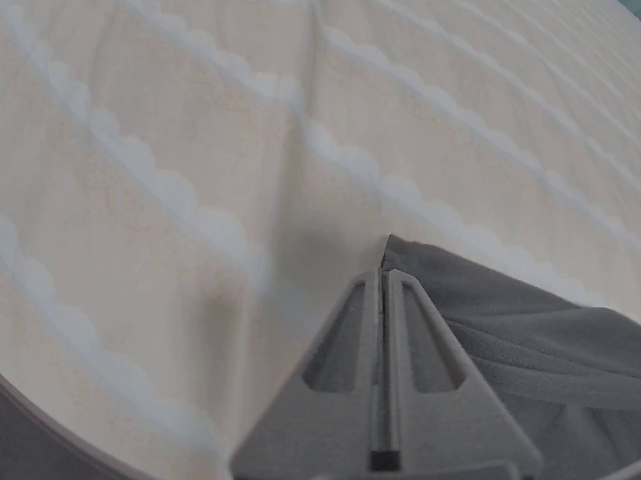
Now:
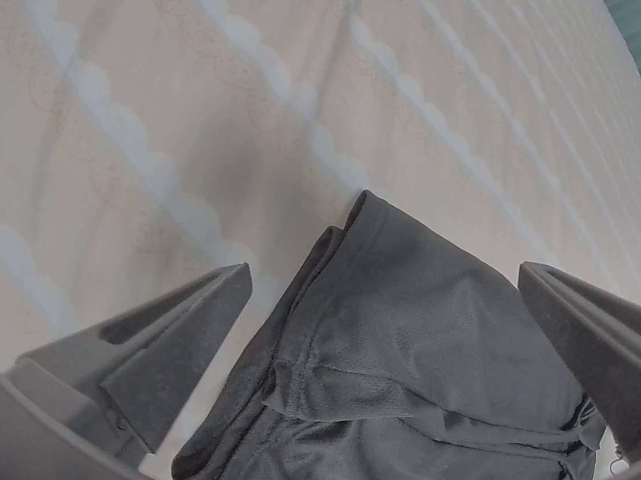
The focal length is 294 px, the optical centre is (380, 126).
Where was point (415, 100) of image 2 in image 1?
[410, 204]
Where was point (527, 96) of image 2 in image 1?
[555, 134]
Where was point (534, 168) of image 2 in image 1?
[584, 222]
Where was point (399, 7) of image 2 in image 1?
[367, 87]
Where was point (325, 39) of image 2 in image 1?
[273, 168]
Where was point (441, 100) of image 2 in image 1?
[445, 189]
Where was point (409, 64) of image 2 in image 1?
[393, 159]
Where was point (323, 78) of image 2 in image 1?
[278, 220]
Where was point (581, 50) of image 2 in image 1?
[599, 48]
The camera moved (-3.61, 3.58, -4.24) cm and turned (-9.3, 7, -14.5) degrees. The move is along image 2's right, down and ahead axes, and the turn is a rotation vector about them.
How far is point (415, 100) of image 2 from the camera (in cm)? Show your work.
In image 1: (410, 204)
Lens distortion: small
With the camera's turn undone = (410, 204) rotated by (9.3, -7, 14.5) degrees = (360, 155)
Parallax in x = 360 - 415 = -55 px
Pixels from centre = 360 - 380 = -20 px
Depth = (focal length * move right - pixels from centre * move ahead) / parallax = (294 * (-3.61) - (-20) * (-4.24)) / (-55) = (-1061.34 - 84.8) / (-55) = -1146.14 / (-55) = 20.8 cm
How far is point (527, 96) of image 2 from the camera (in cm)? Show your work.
In image 1: (555, 134)
Lens distortion: too large to triangulate
Depth ≈ 30.3 cm
